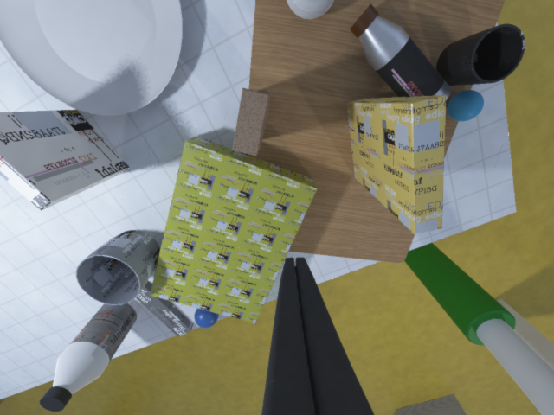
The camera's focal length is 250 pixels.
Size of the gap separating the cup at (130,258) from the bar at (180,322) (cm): 2.5
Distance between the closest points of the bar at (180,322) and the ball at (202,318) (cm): 3.4
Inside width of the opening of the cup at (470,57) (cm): 4.8
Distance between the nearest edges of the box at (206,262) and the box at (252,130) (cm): 2.4
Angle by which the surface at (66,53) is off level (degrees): 0
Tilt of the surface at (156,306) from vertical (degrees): 90
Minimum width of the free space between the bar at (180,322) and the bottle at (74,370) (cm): 2.0
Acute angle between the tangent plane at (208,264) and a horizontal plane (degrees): 0
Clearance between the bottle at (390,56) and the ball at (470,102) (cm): 1.8
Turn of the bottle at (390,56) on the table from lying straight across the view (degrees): 41
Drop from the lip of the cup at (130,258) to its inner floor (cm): 7.6
